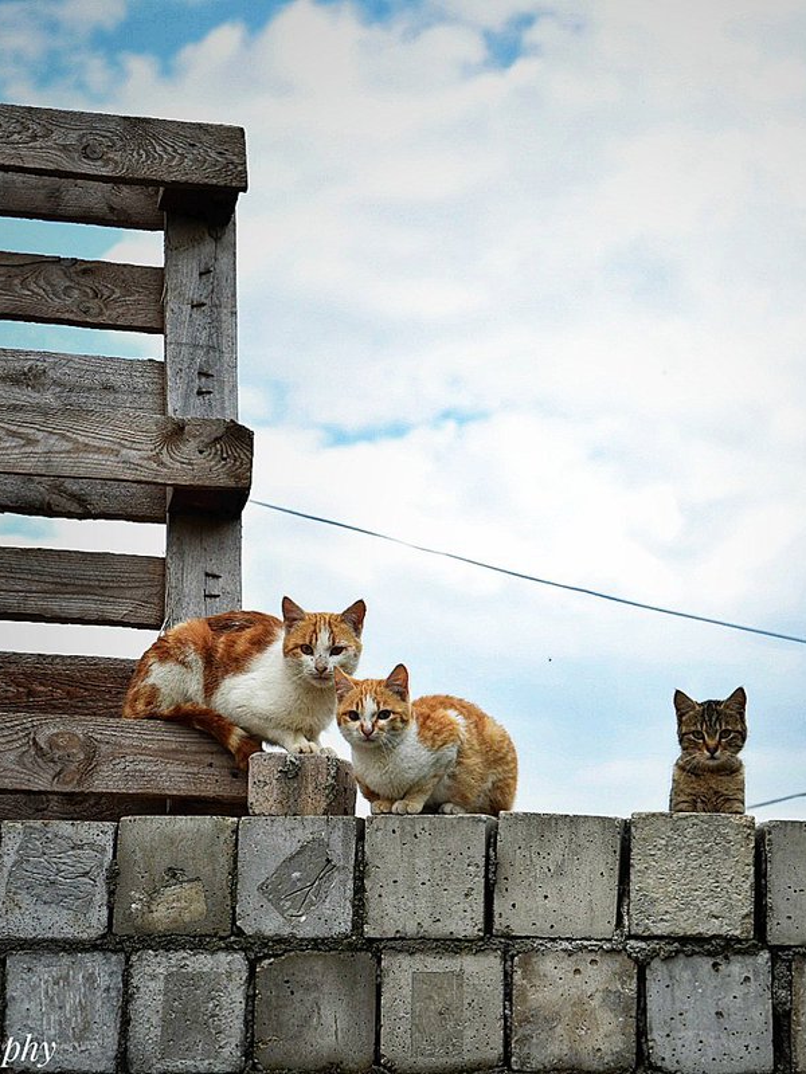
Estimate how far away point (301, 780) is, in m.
4.156
